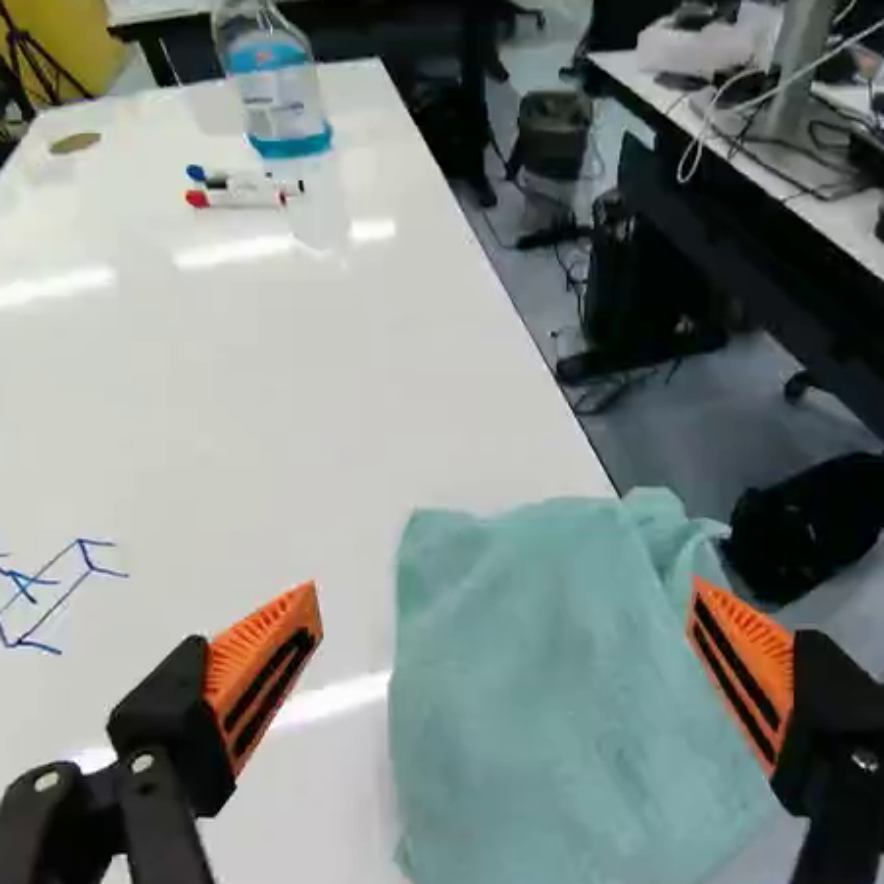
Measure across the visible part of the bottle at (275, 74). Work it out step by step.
Physical size ≈ 9.9 cm
Endpoints: (237, 84), (315, 64)
Size in pixels = √((315 − 237)² + (84 − 64)²) = 81 px
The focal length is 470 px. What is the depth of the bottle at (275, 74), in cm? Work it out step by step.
Distance = focal length × physical size / size in pixels = 470 × 9.9 / 81 = 57.4 cm
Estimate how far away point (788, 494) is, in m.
0.97
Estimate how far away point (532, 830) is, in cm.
19.2
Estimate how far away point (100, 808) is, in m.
0.10
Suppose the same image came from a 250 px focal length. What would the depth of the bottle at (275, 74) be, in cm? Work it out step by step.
Distance = focal length × physical size / size in pixels = 250 × 9.9 / 81 = 30.6 cm
